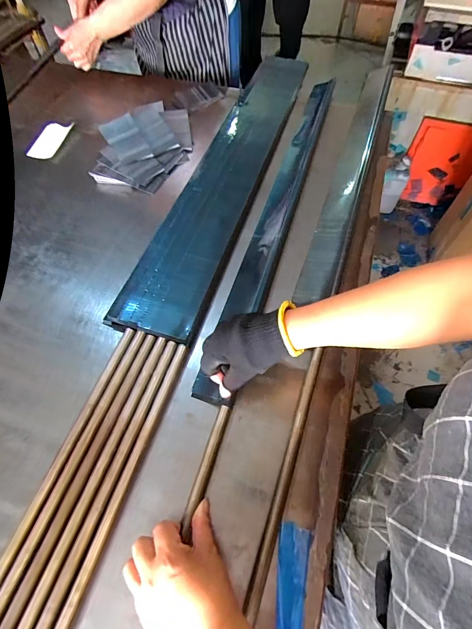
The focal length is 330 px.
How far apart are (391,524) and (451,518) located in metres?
0.060

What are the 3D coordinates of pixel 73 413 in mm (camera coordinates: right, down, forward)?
(-223, 135, 446)

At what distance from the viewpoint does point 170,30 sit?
0.896 m

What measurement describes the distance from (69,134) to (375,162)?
0.717 meters

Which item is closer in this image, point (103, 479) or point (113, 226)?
point (103, 479)

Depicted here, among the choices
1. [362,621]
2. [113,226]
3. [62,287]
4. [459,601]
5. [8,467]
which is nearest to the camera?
[459,601]

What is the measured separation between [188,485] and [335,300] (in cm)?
29.1

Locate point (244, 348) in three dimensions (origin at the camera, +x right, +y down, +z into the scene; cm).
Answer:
(1.0, 4.1, 39.4)

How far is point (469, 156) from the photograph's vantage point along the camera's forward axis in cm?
149.1

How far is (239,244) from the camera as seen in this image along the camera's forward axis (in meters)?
0.595

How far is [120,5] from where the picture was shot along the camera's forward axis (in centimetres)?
83.2

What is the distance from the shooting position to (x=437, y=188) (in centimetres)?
163.1

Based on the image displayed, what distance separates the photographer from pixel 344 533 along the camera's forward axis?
1.277 ft

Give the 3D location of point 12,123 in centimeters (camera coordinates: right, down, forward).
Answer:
(-55.2, -47.2, 80.6)

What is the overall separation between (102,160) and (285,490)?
0.698 m

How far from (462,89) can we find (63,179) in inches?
60.27

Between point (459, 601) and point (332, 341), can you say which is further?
point (332, 341)

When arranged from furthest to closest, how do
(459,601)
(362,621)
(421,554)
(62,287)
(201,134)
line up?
(201,134) > (62,287) > (362,621) > (421,554) > (459,601)

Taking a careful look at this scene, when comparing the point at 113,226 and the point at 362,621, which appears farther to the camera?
the point at 113,226

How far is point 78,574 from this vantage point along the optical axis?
349mm

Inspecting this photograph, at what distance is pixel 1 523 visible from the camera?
1.282 ft

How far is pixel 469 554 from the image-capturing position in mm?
169
